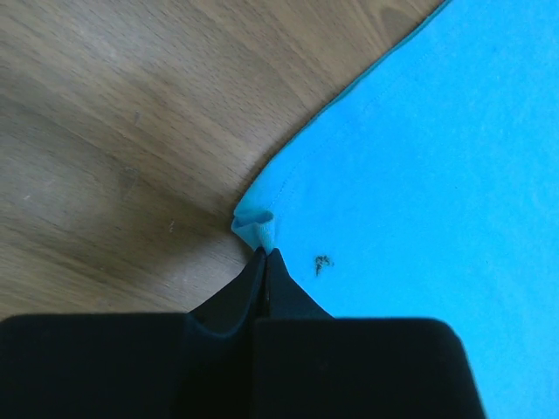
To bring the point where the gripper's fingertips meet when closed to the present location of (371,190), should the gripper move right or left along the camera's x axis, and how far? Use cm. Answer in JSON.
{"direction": "right", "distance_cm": 5.5}

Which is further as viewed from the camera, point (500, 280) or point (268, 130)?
point (500, 280)

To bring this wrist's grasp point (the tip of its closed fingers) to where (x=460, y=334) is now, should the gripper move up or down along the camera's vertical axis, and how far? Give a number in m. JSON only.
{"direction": "down", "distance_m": 0.072}

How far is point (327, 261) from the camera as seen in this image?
0.187 meters

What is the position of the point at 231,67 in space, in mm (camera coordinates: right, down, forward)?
(-21, -60, 140)

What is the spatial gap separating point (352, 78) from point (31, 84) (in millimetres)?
130

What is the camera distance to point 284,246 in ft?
0.568

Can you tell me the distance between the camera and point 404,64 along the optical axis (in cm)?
17.0

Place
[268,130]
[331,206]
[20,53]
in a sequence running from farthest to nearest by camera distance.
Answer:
[331,206], [268,130], [20,53]

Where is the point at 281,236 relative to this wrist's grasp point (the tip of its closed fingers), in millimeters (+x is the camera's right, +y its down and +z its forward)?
(6, -8, 21)

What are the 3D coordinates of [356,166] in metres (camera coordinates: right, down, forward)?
(0.038, -0.024, 0.175)

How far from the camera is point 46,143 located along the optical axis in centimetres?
12.3

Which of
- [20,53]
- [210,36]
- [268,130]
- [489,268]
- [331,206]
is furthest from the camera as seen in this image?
[489,268]

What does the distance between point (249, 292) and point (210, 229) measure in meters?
0.068

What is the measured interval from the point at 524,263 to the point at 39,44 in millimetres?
321

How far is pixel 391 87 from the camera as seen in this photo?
0.560ft

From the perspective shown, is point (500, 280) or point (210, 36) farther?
point (500, 280)

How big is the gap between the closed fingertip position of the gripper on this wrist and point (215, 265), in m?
0.029

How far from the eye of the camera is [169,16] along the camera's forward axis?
0.127 m

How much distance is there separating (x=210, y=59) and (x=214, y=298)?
0.317 ft

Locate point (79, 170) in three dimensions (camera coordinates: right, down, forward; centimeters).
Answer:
(-7.8, -1.6, 13.0)

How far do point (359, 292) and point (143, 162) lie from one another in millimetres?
138

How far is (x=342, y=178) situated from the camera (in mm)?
174

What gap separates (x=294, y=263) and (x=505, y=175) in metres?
0.156

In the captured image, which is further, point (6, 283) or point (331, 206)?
point (331, 206)

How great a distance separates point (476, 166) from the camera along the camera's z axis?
0.210m

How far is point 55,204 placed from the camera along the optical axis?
130mm
